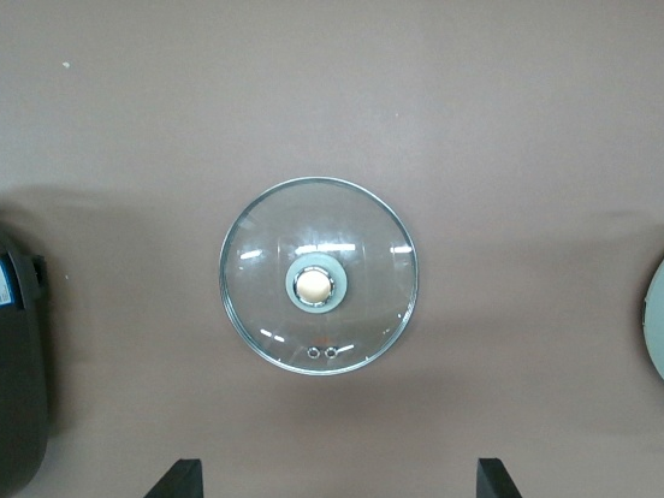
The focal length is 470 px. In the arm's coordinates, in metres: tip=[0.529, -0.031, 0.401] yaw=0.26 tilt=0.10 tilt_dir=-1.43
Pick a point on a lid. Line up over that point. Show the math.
Lid: pixel (320, 261)
Where the gripper would land: (366, 283)
Offset right in the image ≈ -0.051 m
Offset up in the image ≈ 0.031 m
Image right, in the arm's axes = (cos(yaw), sin(yaw)) = (cos(0.26), sin(0.26)) = (0.966, 0.257)
Image up, in the arm's axes = (-sin(yaw), cos(yaw)) = (-0.257, 0.966)
Move = offset right * image right + offset up * image up = -0.051 * (0.966, 0.257) + 0.031 * (-0.257, 0.966) = (-0.057, 0.017) m
Target = tip + move = (0.529, -0.031) + (-0.057, 0.017) = (0.472, -0.014) m
Length of the move = sqrt((-0.057)^2 + 0.017^2) = 0.059 m
Already lined up (within 0.02 m)? 0.059 >= 0.02, so no
